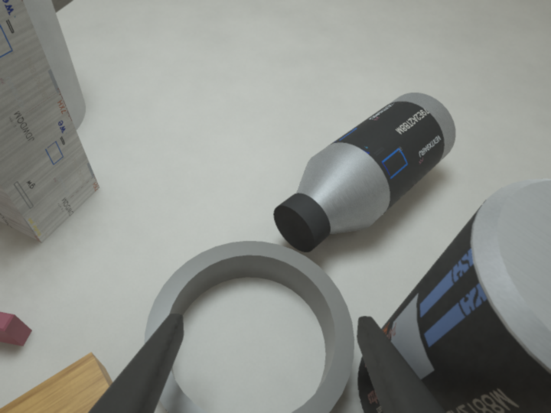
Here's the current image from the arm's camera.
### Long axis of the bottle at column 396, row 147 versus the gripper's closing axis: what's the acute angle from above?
Approx. 45°

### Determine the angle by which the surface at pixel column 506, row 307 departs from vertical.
Approx. 45°

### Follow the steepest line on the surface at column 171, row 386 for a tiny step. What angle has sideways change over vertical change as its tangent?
Approx. 90°

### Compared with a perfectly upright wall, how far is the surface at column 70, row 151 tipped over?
Approx. 0°

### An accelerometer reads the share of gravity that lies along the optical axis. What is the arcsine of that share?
Approx. 52°

